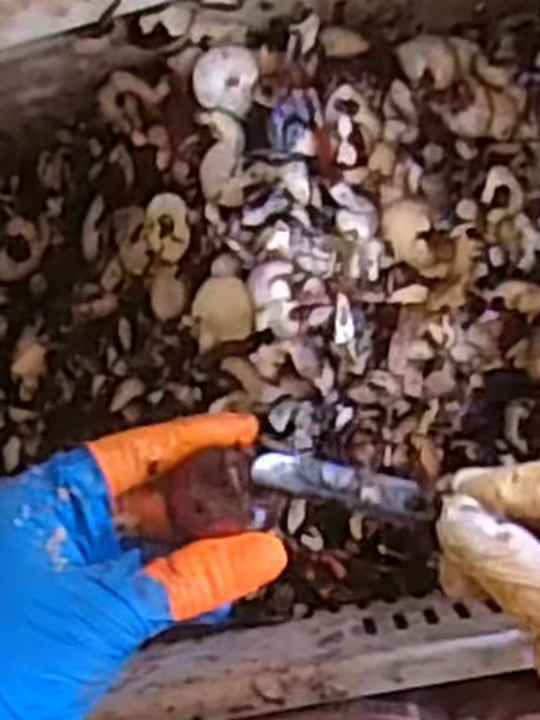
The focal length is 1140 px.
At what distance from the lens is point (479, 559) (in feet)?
1.206

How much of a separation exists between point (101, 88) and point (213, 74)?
0.192 ft

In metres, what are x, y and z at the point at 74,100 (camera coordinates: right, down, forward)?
(-0.095, -0.124, 0.562)

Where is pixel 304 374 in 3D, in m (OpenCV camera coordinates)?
(0.014, 0.007, 0.491)

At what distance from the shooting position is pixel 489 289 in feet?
1.877

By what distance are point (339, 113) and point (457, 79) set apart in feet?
0.245

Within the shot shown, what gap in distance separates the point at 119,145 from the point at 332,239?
4.78 inches

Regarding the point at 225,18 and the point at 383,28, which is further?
the point at 383,28

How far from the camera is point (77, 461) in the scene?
353 millimetres

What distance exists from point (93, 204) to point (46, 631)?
1.045ft

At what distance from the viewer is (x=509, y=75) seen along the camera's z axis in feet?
1.950

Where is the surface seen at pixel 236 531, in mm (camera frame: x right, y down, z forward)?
(-10, 54, 353)

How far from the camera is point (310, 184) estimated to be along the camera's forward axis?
1.746 ft

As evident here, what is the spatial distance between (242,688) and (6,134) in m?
0.304

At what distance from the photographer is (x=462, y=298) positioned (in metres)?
0.552

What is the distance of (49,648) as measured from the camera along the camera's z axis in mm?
320

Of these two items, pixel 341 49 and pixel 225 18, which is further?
pixel 341 49

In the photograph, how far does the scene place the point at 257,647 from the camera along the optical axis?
0.523 meters

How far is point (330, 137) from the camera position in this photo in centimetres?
54.4

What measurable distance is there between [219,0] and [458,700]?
0.322m
